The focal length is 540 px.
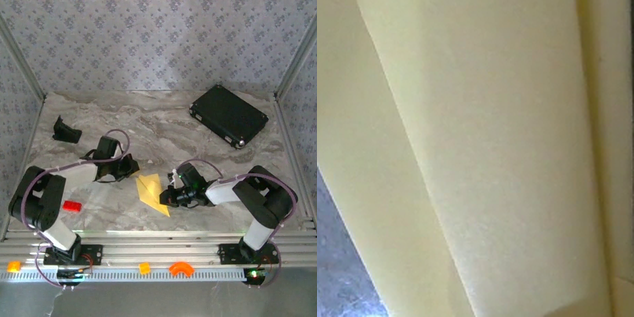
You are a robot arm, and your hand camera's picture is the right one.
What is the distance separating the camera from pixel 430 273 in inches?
4.18

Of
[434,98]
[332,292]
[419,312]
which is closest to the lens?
[434,98]

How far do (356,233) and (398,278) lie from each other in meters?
0.018

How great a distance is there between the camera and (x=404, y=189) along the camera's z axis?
0.107 m

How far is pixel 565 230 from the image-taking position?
0.072 meters

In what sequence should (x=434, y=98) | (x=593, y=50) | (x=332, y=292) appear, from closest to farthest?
(x=593, y=50) → (x=434, y=98) → (x=332, y=292)

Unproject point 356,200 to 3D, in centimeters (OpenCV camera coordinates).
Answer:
(-2.8, 1.0, 12.5)

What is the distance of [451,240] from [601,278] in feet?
0.100

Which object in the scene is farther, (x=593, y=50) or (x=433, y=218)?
(x=433, y=218)

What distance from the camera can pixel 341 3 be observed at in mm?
111

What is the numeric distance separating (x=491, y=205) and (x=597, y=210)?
19 millimetres

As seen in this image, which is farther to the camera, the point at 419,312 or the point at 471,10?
the point at 419,312

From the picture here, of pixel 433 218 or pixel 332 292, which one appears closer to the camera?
pixel 433 218

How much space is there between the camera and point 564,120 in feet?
0.225

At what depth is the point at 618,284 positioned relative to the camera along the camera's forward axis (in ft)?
0.228

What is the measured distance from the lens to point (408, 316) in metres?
0.115

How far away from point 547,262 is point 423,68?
0.037 metres

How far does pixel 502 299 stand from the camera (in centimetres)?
8.6

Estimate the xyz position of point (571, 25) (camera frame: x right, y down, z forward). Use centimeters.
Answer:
(1.1, -1.6, 6.5)

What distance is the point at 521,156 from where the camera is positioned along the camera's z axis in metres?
0.075

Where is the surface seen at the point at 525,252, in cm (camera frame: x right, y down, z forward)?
(0.7, 1.4, 7.9)
